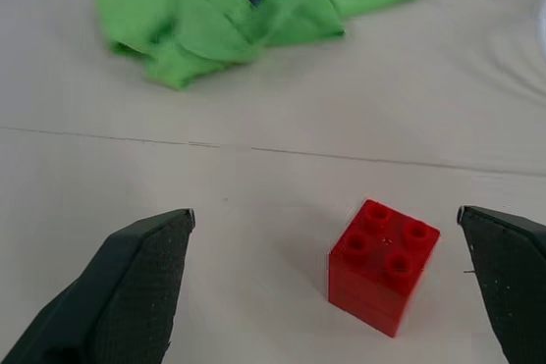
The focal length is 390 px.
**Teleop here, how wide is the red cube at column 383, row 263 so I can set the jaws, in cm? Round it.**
3cm

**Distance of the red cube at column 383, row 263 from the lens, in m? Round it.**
0.14m

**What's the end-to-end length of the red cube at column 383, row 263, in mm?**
47mm

